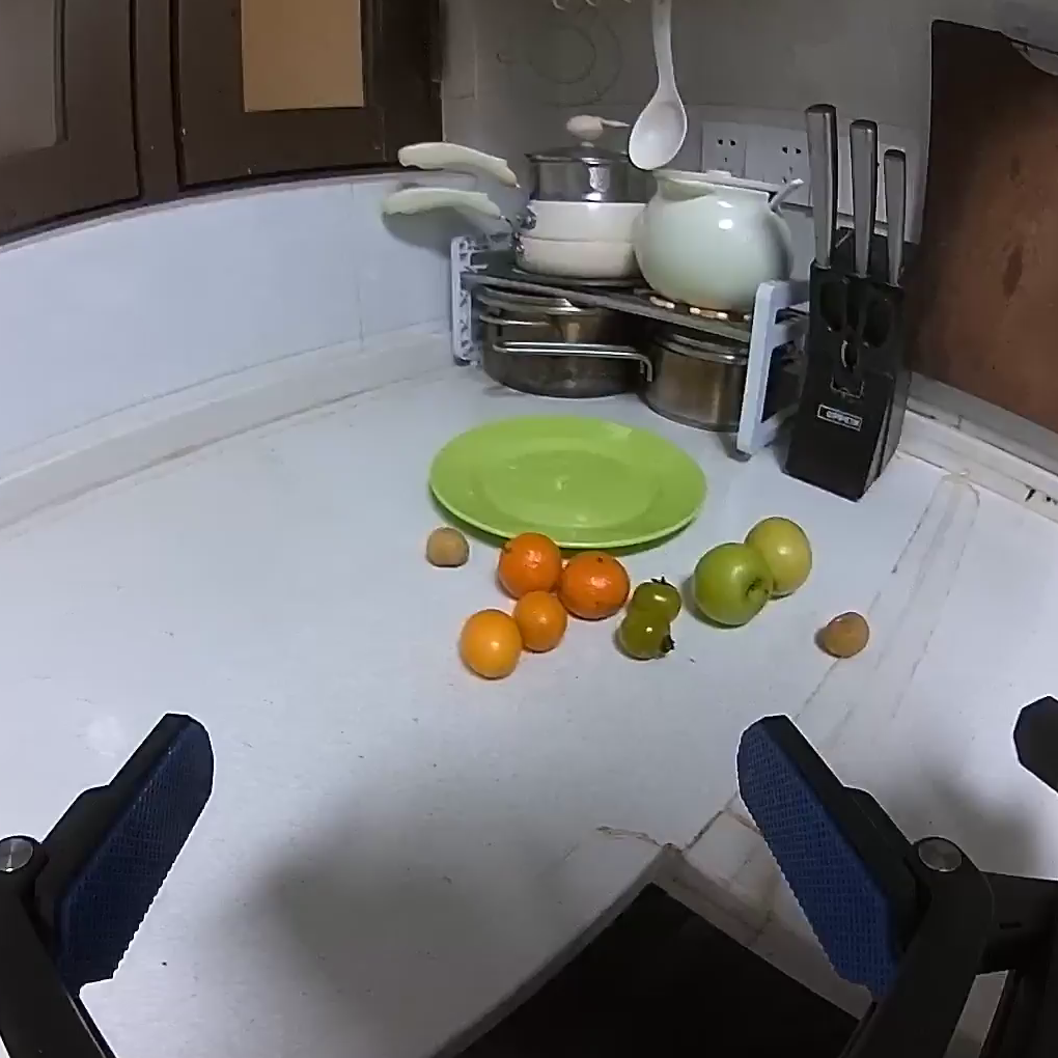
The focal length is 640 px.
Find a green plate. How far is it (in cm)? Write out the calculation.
Position in the image: (583, 482)
Opposite edges: (430, 477), (705, 487)
Apparent span = sqrt((705 - 430)**2 + (487 - 477)**2) = 275 px
Physical span ~ 21.9 cm
Distance = focal length * physical span / apparent span = 640 * 21.9 / 275 = 51.0 cm
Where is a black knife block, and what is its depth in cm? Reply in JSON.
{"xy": [854, 397], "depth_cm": 47.2}
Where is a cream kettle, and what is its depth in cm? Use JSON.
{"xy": [710, 239], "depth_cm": 49.0}
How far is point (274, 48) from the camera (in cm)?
54.0
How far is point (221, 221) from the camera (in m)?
0.54
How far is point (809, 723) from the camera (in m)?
0.30
